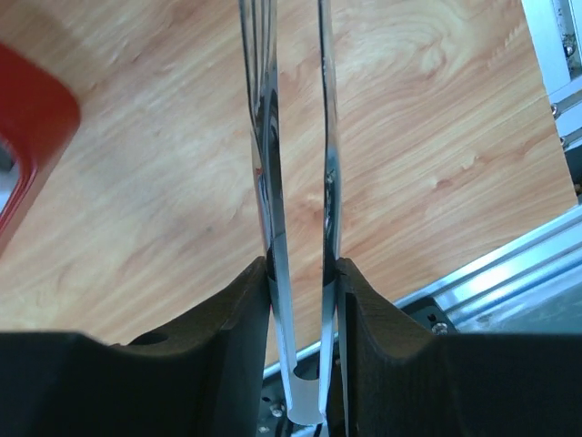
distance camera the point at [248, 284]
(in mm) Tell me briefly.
About 112 mm.
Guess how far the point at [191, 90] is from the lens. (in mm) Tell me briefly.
Approximately 213 mm.
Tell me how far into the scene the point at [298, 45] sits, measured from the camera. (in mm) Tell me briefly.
Roughly 202 mm.
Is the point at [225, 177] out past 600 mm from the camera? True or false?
false
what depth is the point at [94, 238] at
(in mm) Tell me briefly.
Maybe 268 mm.
